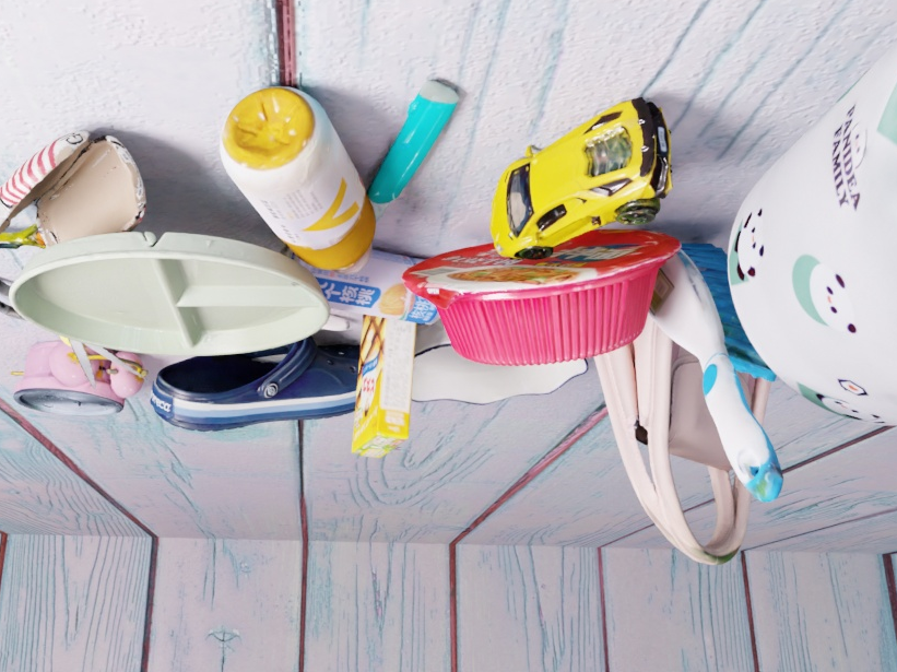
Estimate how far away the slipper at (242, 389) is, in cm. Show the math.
Edge pixels: (150, 397), (357, 372)
Physical span parallel to the image plane: about 20.6 cm
Span in the image = sqrt((357 - 150)^2 + (397 - 372)^2) = 209 px
Focal length: about 1000 px
Depth = focal length * physical span / span in the image = 1000 * 20.6 / 209 = 98.6 cm
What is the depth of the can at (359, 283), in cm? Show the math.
Edge pixels: (298, 261), (437, 317)
Physical span parallel to the image plane: about 12.1 cm
Span in the image = sqrt((437 - 298)^2 + (317 - 261)^2) = 150 px
Depth = focal length * physical span / span in the image = 1000 * 12.1 / 150 = 80.7 cm
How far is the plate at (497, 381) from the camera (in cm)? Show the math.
Edge pixels: (414, 360), (587, 367)
Physical span parallel to the image plane: about 17.4 cm
Span in the image = sqrt((587 - 414)^2 + (367 - 360)^2) = 173 px
Depth = focal length * physical span / span in the image = 1000 * 17.4 / 173 = 100.6 cm
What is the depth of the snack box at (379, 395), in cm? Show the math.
Edge pixels: (389, 318), (378, 457)
Physical span parallel to the image plane: about 12.6 cm
Span in the image = sqrt((389 - 378)^2 + (457 - 318)^2) = 139 px
Depth = focal length * physical span / span in the image = 1000 * 12.6 / 139 = 90.6 cm
